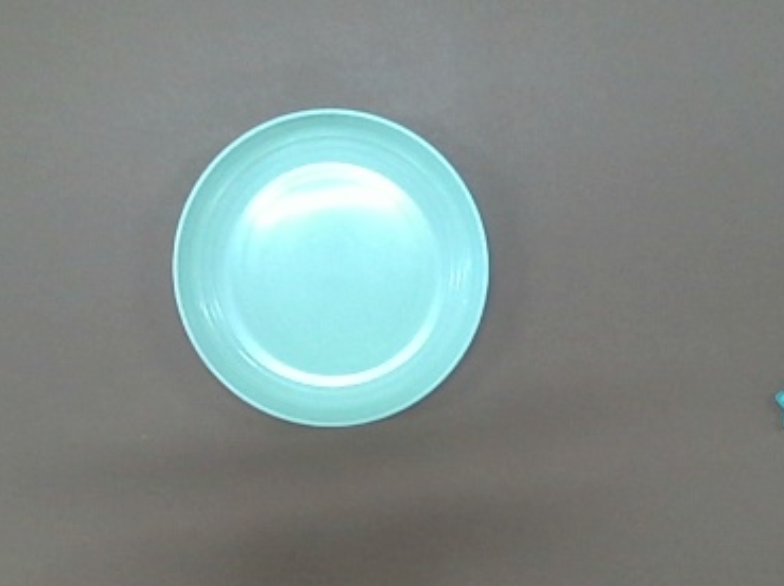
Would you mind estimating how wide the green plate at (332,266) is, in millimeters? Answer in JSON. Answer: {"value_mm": 195}
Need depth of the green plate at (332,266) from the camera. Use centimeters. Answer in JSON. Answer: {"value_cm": 53.3}
